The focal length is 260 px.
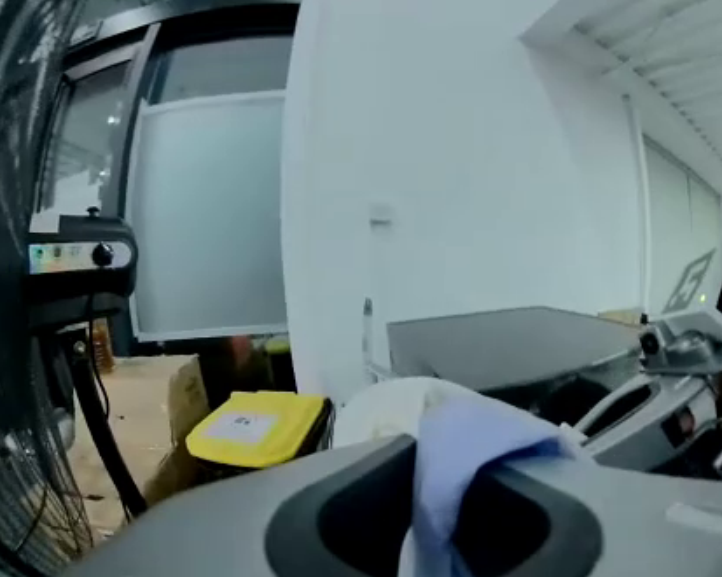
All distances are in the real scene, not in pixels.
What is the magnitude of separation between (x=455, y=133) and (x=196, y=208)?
4.120 feet

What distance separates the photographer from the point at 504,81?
1.02 meters

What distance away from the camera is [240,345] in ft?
4.94

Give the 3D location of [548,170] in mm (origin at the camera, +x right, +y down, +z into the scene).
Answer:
(920, -631, 1076)

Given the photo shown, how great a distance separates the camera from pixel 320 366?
1.00 m

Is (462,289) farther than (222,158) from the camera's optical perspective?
No

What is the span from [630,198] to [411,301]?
1742 millimetres

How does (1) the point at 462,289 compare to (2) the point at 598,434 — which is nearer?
(2) the point at 598,434

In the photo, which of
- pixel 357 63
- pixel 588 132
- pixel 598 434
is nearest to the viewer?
pixel 598 434

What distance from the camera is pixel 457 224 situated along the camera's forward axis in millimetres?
1038

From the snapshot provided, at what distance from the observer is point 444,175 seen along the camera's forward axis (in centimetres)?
102.2

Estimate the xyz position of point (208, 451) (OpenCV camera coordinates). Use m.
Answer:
(-0.463, 0.458, 0.666)

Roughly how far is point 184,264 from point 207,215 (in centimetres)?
26.1

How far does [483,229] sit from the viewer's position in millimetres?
1053

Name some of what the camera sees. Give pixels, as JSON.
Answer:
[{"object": "light blue cloth", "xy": [460, 457]}]

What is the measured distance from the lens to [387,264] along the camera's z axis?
102.0 cm

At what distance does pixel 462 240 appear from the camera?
1045 mm

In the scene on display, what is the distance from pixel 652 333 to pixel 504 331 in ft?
1.54
